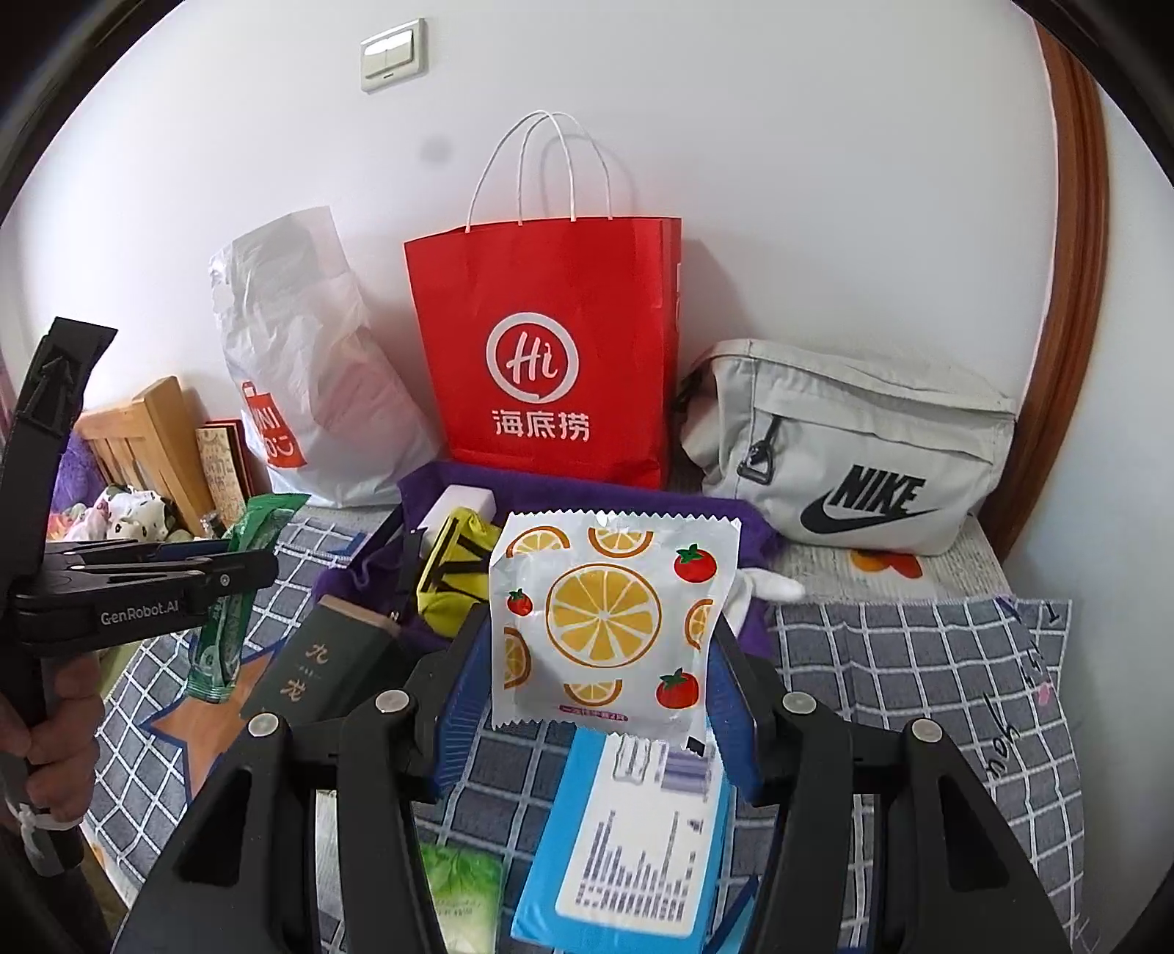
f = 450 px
Q1. Does reaching the orange-print packet near (605,607) with the camera take a longer move than reaching the black swoosh?
A1. no

Q2. Scanning the photo from the right edge inward, does the orange-print packet near (605,607) show up earlier than the black swoosh?
A2. no

Q3. If a function returns true when its first argument is nearer the camera, does `check(the orange-print packet near (605,607), the black swoosh)` return true?
A3. yes

Q4. If the black swoosh and the orange-print packet near (605,607) swapped places, would the black swoosh end up farther left in the picture?
A4. yes

